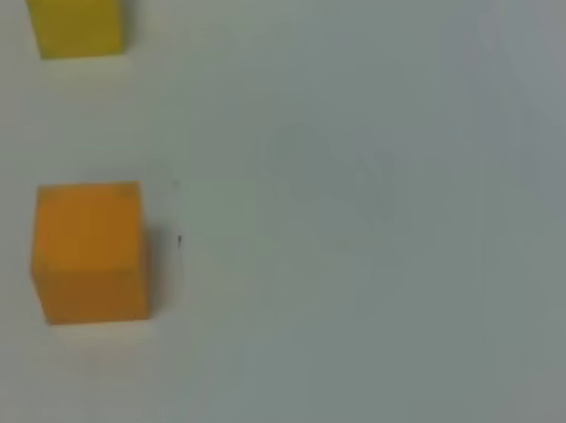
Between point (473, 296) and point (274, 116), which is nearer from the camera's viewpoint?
point (473, 296)

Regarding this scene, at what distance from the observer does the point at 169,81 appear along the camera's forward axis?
0.498m

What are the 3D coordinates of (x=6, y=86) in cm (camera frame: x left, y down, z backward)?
(13.1, -5.9, -49.3)

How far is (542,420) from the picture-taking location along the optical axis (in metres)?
0.392

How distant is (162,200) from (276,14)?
13.1 cm

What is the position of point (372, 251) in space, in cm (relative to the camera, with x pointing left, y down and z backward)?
(-3.7, 1.7, -43.8)

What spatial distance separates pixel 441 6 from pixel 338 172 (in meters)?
0.125

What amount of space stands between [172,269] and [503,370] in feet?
0.449

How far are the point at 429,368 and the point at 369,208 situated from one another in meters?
0.080

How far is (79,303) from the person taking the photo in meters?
0.398

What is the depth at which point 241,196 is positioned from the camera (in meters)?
0.455

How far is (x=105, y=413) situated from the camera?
38.8cm

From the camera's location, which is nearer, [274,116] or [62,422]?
[62,422]

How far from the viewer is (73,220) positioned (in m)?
0.391

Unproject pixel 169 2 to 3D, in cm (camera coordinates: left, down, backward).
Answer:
(5.8, -10.7, -53.3)

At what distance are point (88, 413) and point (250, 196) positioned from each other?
0.395 ft

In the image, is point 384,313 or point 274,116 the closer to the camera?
point 384,313

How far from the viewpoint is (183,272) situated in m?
0.429

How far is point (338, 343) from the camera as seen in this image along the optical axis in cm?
41.0

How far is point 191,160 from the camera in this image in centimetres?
46.8

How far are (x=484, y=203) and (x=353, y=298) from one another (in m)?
0.077
